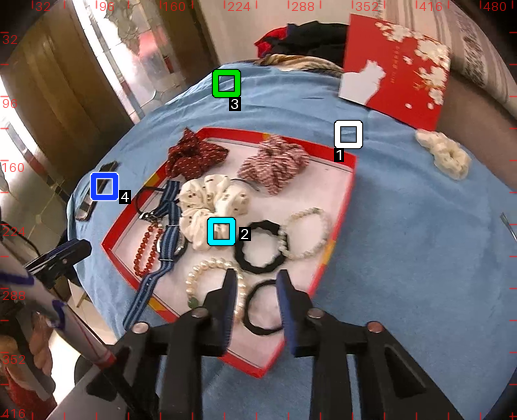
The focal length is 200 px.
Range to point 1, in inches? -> roughly 11.3 inches
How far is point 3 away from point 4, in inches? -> roughly 17.4 inches
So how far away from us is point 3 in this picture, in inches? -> roughly 19.0 inches
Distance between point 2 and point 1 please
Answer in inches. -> roughly 10.5 inches
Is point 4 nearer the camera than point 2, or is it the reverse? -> point 2
